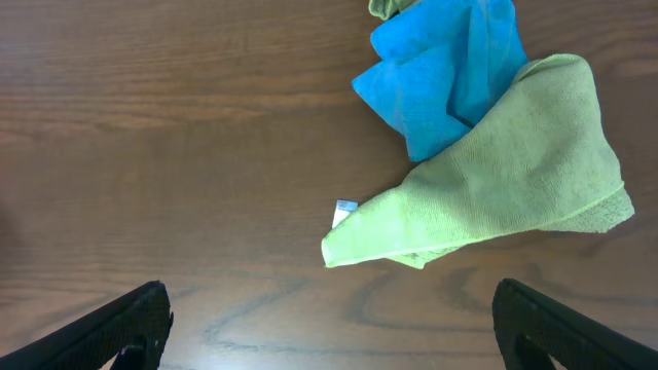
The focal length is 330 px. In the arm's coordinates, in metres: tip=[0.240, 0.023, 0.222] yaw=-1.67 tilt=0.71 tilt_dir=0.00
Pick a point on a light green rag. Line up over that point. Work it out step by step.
Light green rag: pixel (526, 176)
Going straight down, the gripper lands at: (348, 286)
Gap right in the image ≈ 0.157 m
Gap up in the image ≈ 0.093 m
Image right, in the arm's axes = (cos(yaw), sin(yaw)) = (cos(-1.67), sin(-1.67)) = (-0.099, -0.995)
Image up, in the arm's axes = (-sin(yaw), cos(yaw)) = (0.995, -0.099)
Move = gap right × image right + gap up × image up = 0.157 × (-0.099, -0.995) + 0.093 × (0.995, -0.099) = (0.077, -0.165) m
Target = tip + move = (0.240, 0.023) + (0.077, -0.165) = (0.317, -0.142) m
Distance to move = √(0.077² + (-0.165)²) = 0.182 m
Lined up before the move (within 0.02 m)? 0.182 ≥ 0.02, so no
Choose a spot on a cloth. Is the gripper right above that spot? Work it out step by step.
Cloth: pixel (448, 47)
Going straight down, the gripper lands at: (348, 286)
Gap right in the image ≈ 0.099 m
Gap up in the image ≈ 0.216 m
Image right, in the arm's axes = (cos(yaw), sin(yaw)) = (cos(-1.67), sin(-1.67)) = (-0.099, -0.995)
Image up, in the arm's axes = (-sin(yaw), cos(yaw)) = (0.995, -0.099)
Move = gap right × image right + gap up × image up = 0.099 × (-0.099, -0.995) + 0.216 × (0.995, -0.099) = (0.205, -0.120) m
Target = tip + move = (0.240, 0.023) + (0.205, -0.120) = (0.445, -0.097) m
Distance to move = √(0.205² + (-0.120)²) = 0.238 m
Lined up (within 0.02 m)? 0.238 ≥ 0.02, so no
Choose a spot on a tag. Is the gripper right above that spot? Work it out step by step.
Tag: pixel (345, 206)
Going straight down, the gripper lands at: (348, 286)
Gap right in the image ≈ -0.001 m
Gap up in the image ≈ 0.077 m
Image right, in the arm's axes = (cos(yaw), sin(yaw)) = (cos(-1.67), sin(-1.67)) = (-0.099, -0.995)
Image up, in the arm's axes = (-sin(yaw), cos(yaw)) = (0.995, -0.099)
Move = gap right × image right + gap up × image up = -0.001 × (-0.099, -0.995) + 0.077 × (0.995, -0.099) = (0.077, -0.007) m
Target = tip + move = (0.240, 0.023) + (0.077, -0.007) = (0.317, 0.016) m
Distance to move = √(0.077² + (-0.007)²) = 0.077 m
Lined up (within 0.02 m)? 0.077 ≥ 0.02, so no
